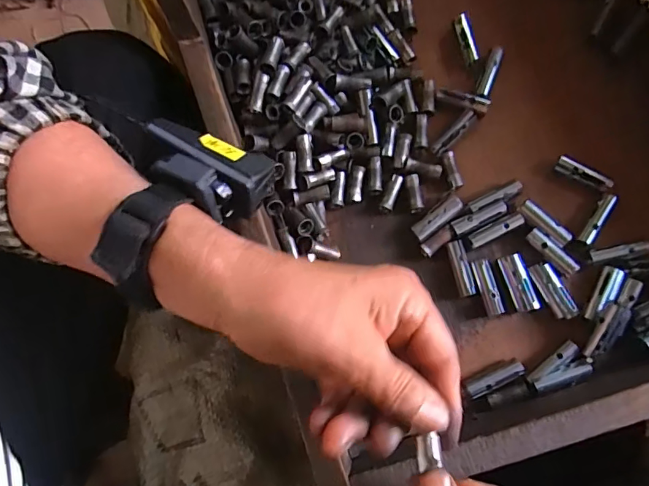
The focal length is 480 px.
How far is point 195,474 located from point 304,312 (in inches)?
7.12

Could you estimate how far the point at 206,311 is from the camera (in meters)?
0.233

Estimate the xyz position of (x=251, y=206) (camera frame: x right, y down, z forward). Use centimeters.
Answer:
(-4.0, -2.0, 26.8)

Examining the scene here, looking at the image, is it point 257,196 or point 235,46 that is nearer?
point 257,196

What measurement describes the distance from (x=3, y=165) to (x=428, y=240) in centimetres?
24.4

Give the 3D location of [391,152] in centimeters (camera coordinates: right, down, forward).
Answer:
(4.7, -6.3, 33.8)

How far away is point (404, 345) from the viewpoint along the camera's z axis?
22.9cm

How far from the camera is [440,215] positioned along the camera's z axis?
320mm

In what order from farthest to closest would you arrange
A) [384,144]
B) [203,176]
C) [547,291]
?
[384,144] → [547,291] → [203,176]

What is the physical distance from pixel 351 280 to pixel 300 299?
2.5 centimetres

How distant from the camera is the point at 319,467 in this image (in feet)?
0.842

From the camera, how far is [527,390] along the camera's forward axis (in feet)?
0.968

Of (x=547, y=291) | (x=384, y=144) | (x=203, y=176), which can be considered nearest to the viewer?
(x=203, y=176)

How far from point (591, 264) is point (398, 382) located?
0.562 ft

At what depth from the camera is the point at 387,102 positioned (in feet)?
1.066

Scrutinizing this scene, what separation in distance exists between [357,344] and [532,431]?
11.5 centimetres

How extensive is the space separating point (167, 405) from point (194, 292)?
0.145 meters

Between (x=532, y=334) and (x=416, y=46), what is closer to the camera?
(x=532, y=334)

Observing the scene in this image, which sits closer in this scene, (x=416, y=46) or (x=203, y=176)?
(x=203, y=176)

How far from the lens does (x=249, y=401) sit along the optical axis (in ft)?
1.078

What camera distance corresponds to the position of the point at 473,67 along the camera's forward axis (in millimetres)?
343

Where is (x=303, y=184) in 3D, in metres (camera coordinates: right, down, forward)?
(-0.014, -0.039, 0.324)

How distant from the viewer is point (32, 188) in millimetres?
247
